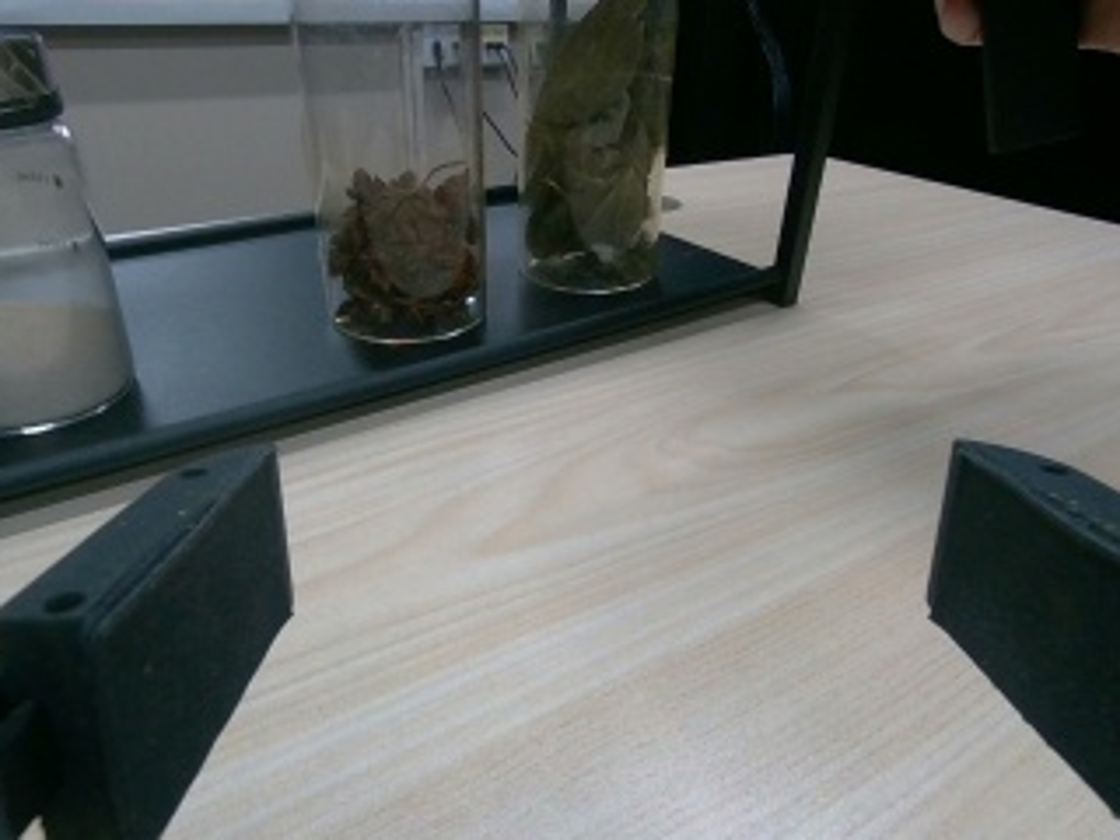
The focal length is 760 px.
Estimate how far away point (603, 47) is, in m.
0.292
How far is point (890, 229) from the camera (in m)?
0.481
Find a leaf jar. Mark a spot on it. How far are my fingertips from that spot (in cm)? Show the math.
Where the fingertips would meet: at (613, 470), depth ≈ 11.4 cm
Leaf jar: at (386, 54), depth ≈ 23.9 cm
Ahead = object depth - fingertip depth = 23.9 - 11.4 = 12.5 cm
Right of the fingertips ≈ -6.1 cm
Down from the fingertips ≈ -12.3 cm
Total distance = √(ahead² + right² + down²) = √(12.5² + (-6.1)² + (-12.3)²) = 18.6 cm
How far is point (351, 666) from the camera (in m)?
0.166
